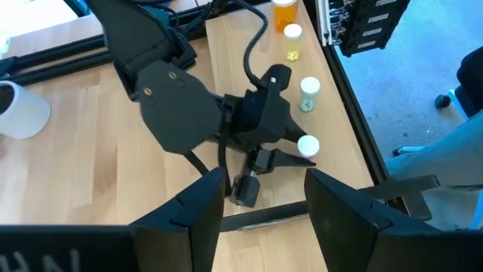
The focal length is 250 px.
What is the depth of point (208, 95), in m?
0.207
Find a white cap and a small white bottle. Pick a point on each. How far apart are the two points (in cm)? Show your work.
White cap: pixel (307, 143), depth ≈ 30.5 cm
Small white bottle: pixel (309, 83), depth ≈ 33.5 cm
Gap across the image ≈ 8.3 cm
Depth gap = 33.5 − 30.5 = 3.0 cm
Total distance = √(gap across the image² + depth gap²) = √(8.3² + 3.0²) = 8.8 cm
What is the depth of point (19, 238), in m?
0.035
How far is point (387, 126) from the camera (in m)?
1.234
